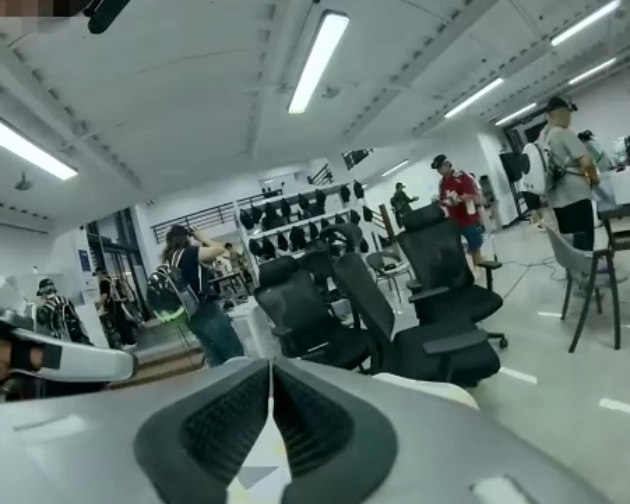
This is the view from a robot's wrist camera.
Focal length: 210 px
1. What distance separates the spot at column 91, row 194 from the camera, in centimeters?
That's 194.8 centimeters.
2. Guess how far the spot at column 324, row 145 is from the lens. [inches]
147.2 inches or so.
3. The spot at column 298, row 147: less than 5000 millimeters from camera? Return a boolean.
True
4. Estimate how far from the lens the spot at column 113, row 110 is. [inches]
It's about 47.1 inches away.
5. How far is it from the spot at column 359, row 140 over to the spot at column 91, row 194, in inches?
Estimated: 187.0 inches.
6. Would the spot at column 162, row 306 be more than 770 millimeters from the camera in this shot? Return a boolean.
True
